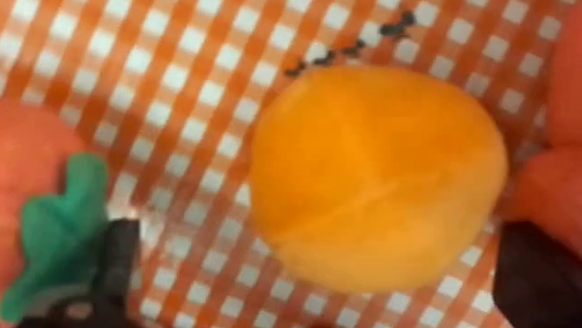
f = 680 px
[request] Guess how far the green leaf at column 60, row 231 is from the lens. (in centimetres) Just the number.
[reply] 14.1
[request] Guess how far point column 201, row 295 is from the lens. (in centimetres) Just the number.
[reply] 21.1
[request] Guess how far the orange plush toy at column 378, row 177 is from the lens. (in centimetres) Just the number.
[reply] 15.8
[request] Guess how far point column 511, row 303 is from the lens. (in centimetres) Just the number.
[reply] 16.2
[request] Guess how far point column 145, row 135 is from the lens. (in centimetres) Just the number.
[reply] 19.7
[request] Guess how far point column 446, row 124 is from the lens. (in centimetres) Just the number.
[reply] 16.7
[request] Can you tell me which is farther away, point column 189, row 58 or point column 437, row 129?
[reply] point column 189, row 58
[request] Could you work out the distance between point column 511, row 303 and the orange plush toy at column 378, row 177? (in centimetres) Just the number.
[reply] 4.1
